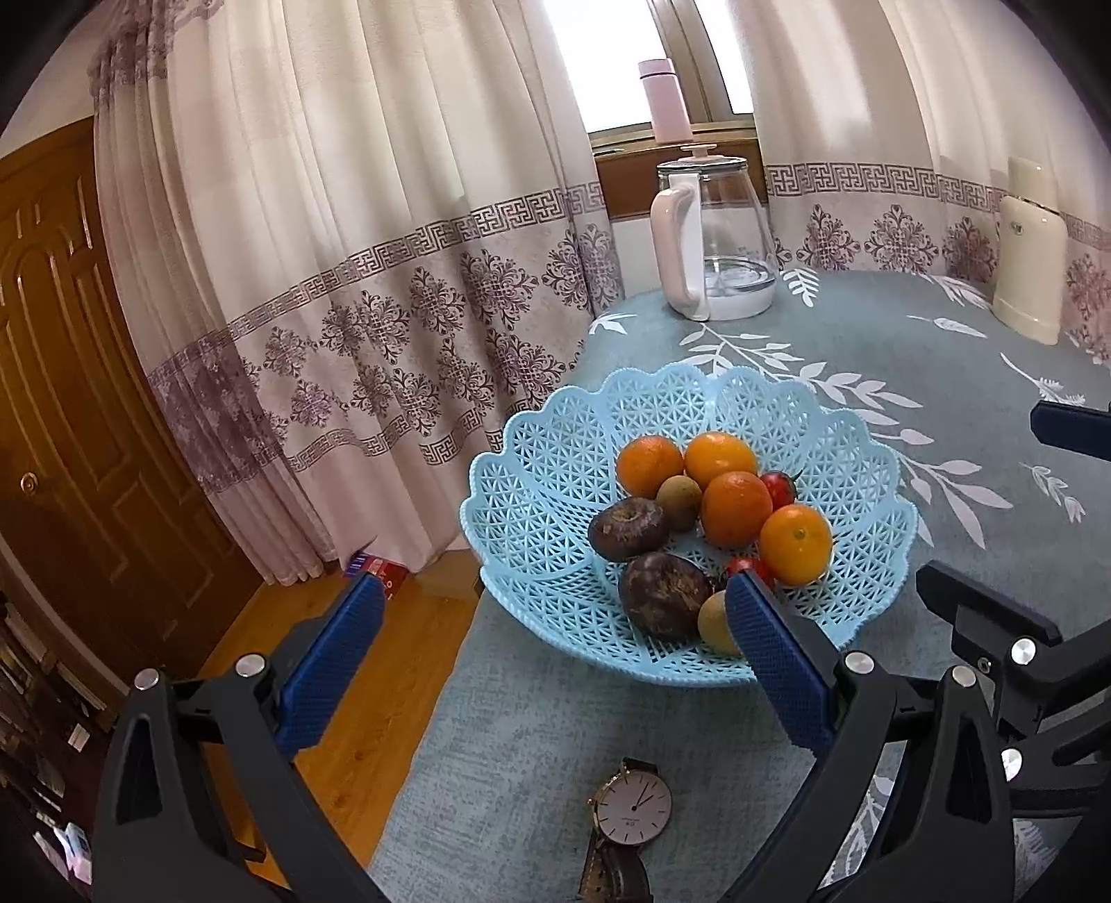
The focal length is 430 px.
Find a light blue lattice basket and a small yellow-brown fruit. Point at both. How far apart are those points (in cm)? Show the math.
Light blue lattice basket: at (534, 499), depth: about 23.1 cm
Small yellow-brown fruit: at (680, 496), depth: about 21.3 cm
Gap in the image plane: about 7.6 cm
Depth gap = 23.1 - 21.3 = 1.8 cm
Straight-line distance = sqrt(gap in the image plane^2 + depth gap^2) = sqrt(7.6^2 + 1.8^2) = 7.8 cm
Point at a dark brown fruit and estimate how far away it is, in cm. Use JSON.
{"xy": [661, 590], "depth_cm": 16.1}
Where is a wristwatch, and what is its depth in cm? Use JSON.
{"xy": [630, 807], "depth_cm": 11.1}
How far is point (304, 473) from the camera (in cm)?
103.2
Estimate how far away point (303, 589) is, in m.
1.303
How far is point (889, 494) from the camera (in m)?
0.155
